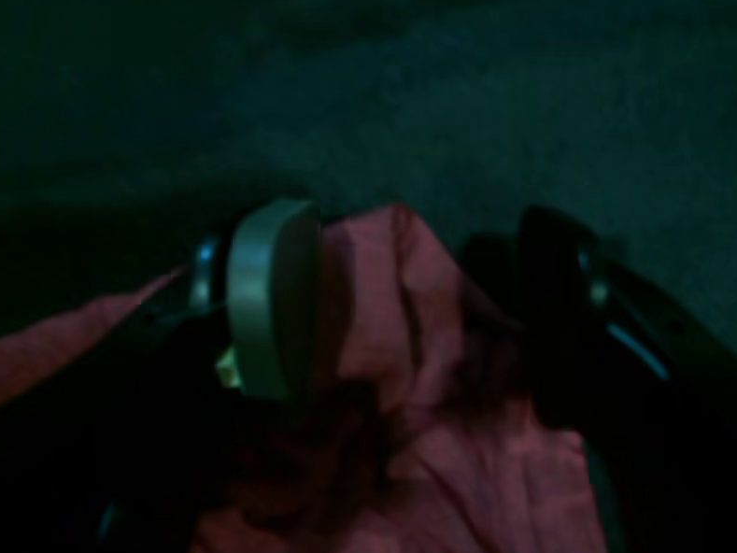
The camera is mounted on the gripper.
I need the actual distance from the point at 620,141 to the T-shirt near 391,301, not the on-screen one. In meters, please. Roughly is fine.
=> Approx. 0.07 meters
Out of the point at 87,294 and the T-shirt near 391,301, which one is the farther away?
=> The point at 87,294
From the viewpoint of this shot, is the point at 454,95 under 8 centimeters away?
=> No
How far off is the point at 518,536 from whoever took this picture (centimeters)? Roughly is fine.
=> Approx. 12 centimeters
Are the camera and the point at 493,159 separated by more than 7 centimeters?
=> Yes
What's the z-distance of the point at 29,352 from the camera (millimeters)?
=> Approx. 146 millimeters
